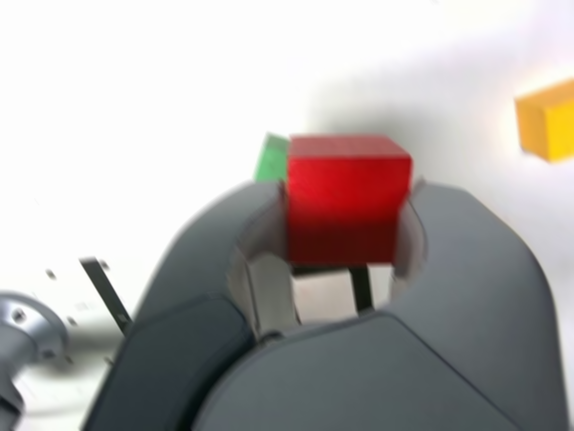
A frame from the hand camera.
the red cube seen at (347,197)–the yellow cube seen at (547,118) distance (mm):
210
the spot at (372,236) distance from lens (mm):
113
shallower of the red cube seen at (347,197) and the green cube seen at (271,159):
red cube
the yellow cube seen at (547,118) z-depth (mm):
234
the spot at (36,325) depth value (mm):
383
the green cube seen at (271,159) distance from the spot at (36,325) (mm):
335
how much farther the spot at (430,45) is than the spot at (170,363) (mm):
185
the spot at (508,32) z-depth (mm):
243
